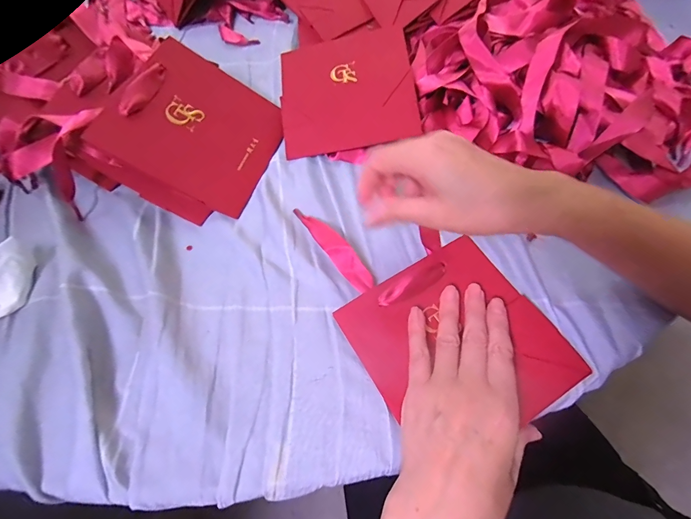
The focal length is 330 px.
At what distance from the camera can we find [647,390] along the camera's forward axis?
3.179 feet

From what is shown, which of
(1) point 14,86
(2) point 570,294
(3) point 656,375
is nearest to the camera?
(2) point 570,294

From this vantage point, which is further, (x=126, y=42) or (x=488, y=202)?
(x=126, y=42)

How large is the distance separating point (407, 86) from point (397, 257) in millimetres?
175

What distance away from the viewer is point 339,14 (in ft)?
1.332

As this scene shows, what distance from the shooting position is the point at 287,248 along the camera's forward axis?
29.7 centimetres

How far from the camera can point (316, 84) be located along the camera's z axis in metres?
0.357

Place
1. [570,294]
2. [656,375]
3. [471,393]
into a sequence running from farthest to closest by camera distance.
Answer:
1. [656,375]
2. [570,294]
3. [471,393]

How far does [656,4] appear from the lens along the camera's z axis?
0.447 metres

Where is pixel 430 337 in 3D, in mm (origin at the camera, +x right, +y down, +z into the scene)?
(67, 61, 262)

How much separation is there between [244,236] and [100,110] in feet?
0.533

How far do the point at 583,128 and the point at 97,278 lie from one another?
436 mm

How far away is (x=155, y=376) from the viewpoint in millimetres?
253

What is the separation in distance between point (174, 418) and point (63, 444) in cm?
7.6

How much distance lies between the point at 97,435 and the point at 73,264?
138mm

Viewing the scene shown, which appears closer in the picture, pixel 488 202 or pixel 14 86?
pixel 488 202

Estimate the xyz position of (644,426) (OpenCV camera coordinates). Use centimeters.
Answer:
(86.7, 48.2, 96.4)

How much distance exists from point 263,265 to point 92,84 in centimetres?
25.6

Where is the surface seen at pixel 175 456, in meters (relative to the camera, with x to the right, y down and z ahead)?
(-0.117, 0.135, 0.230)

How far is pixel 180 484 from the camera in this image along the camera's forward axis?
0.224 metres

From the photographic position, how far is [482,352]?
0.233m

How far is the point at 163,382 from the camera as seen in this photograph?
25.1cm

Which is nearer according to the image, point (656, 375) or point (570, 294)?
point (570, 294)
